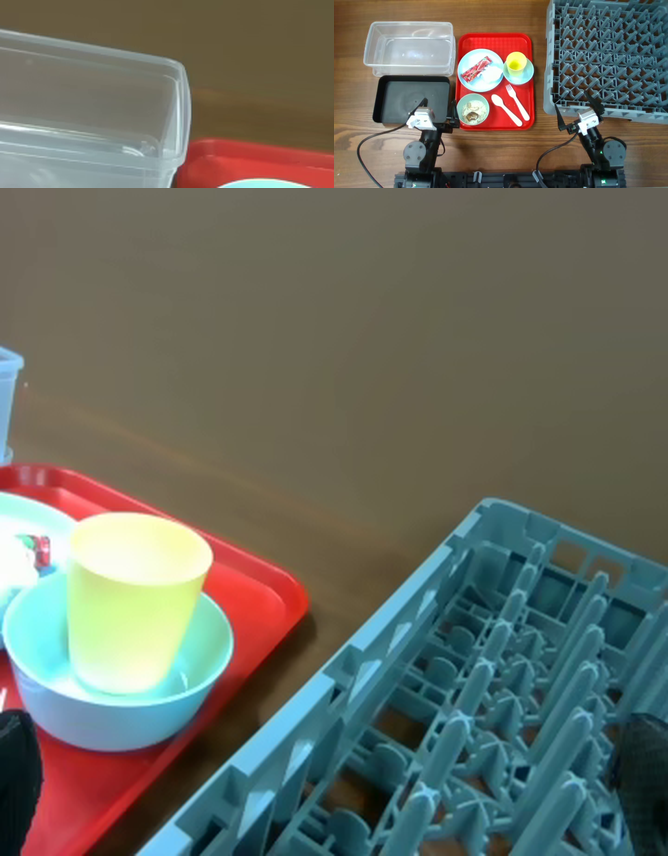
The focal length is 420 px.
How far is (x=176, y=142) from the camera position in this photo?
0.960ft

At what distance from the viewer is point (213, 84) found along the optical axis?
629mm

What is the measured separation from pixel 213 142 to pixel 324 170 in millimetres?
137

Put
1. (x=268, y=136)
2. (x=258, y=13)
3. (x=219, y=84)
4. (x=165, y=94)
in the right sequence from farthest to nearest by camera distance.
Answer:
(x=219, y=84), (x=258, y=13), (x=268, y=136), (x=165, y=94)

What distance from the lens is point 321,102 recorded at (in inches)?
25.04

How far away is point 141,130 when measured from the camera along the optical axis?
44.2cm

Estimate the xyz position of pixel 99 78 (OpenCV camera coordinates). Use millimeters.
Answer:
(-63, -14, 416)

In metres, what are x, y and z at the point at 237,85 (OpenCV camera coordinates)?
(0.109, -0.012, 0.629)

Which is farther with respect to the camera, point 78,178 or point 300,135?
point 300,135

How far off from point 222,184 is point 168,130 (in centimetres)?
8.2

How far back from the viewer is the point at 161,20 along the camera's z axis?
59.2cm

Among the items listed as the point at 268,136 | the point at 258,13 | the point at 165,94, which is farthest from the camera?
the point at 258,13

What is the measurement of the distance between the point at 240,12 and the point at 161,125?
0.234 metres

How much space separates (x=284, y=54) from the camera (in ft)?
1.984

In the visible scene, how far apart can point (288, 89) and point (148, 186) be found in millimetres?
413

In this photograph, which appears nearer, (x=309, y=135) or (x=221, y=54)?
(x=309, y=135)

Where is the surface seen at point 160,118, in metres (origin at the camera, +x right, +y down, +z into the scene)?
(-0.006, 0.026, 0.433)

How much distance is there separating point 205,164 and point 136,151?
0.075 m

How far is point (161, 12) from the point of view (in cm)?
58.7

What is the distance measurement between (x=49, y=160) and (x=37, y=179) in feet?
0.203

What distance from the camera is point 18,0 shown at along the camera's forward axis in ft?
1.924

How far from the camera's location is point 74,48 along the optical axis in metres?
0.406
